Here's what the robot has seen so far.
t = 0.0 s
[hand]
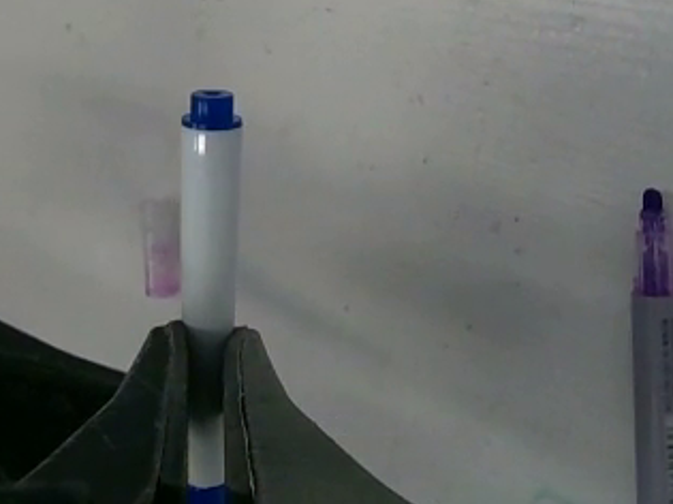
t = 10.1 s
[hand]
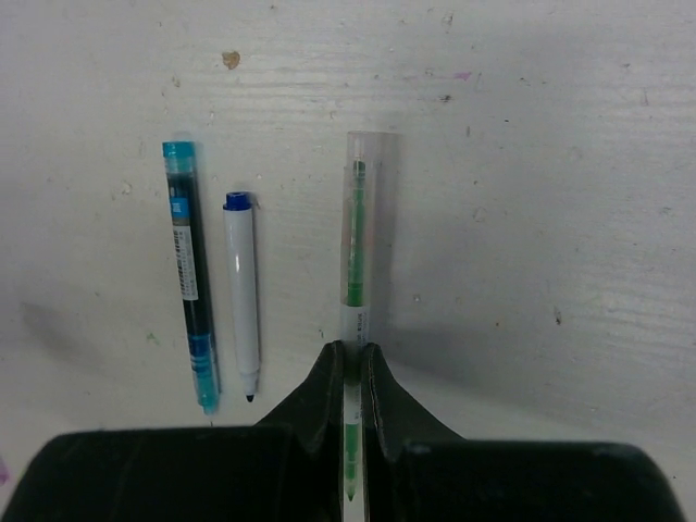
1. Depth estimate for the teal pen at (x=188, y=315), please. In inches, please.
6.7 in
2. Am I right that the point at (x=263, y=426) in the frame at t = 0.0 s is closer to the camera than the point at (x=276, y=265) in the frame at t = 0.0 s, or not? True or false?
true
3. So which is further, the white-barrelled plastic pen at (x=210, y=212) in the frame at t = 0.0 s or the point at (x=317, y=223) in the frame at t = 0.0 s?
the point at (x=317, y=223) in the frame at t = 0.0 s
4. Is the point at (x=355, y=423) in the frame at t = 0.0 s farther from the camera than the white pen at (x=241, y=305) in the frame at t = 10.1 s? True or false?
true
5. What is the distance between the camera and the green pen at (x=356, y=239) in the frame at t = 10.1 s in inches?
5.5 in
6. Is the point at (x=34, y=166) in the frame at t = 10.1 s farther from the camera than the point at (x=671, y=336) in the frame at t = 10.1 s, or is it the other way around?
the point at (x=34, y=166) in the frame at t = 10.1 s
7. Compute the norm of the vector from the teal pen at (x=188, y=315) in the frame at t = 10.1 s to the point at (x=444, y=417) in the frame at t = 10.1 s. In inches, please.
4.2 in
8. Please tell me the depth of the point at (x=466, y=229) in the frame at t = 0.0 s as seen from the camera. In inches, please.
9.9 in
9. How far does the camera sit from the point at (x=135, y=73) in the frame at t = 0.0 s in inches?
13.0 in
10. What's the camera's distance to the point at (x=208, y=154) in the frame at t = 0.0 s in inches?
5.1 in
